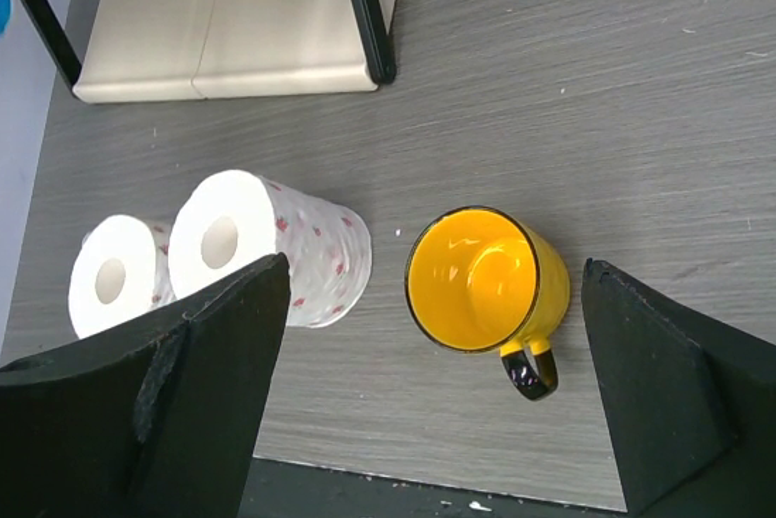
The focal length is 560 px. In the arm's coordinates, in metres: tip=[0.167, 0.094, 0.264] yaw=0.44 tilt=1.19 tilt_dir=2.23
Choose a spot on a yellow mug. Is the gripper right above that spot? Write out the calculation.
Yellow mug: at (488, 288)
Going straight down, the gripper lands at: (617, 323)
Error right in the picture ≈ -0.087 m
Error up in the picture ≈ 0.027 m
Picture right, in the arm's axes = (cos(yaw), sin(yaw)) = (cos(0.44), sin(0.44)) = (0.905, 0.426)
Picture up, in the arm's axes = (-sin(yaw), cos(yaw)) = (-0.426, 0.905)
Move = error right * picture right + error up * picture up = -0.087 * (0.905, 0.426) + 0.027 * (-0.426, 0.905) = (-0.090, -0.013) m
New position = tip + move = (0.167, 0.094) + (-0.090, -0.013) = (0.077, 0.081) m
Distance to move = sqrt((-0.090)^2 + (-0.013)^2) = 0.091 m
Lined up (within 0.02 m)? 0.091 >= 0.02, so no
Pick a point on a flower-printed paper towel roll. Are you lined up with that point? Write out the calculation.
Flower-printed paper towel roll: at (239, 217)
Going straight down, the gripper lands at: (617, 323)
Error right in the picture ≈ -0.227 m
Error up in the picture ≈ 0.072 m
Picture right, in the arm's axes = (cos(yaw), sin(yaw)) = (cos(0.44), sin(0.44)) = (0.905, 0.426)
Picture up, in the arm's axes = (-sin(yaw), cos(yaw)) = (-0.426, 0.905)
Move = error right * picture right + error up * picture up = -0.227 * (0.905, 0.426) + 0.072 * (-0.426, 0.905) = (-0.236, -0.032) m
New position = tip + move = (0.167, 0.094) + (-0.236, -0.032) = (-0.069, 0.062) m
Distance to move = sqrt((-0.236)^2 + (-0.032)^2) = 0.238 m
Lined up (within 0.02 m)? 0.238 >= 0.02, so no
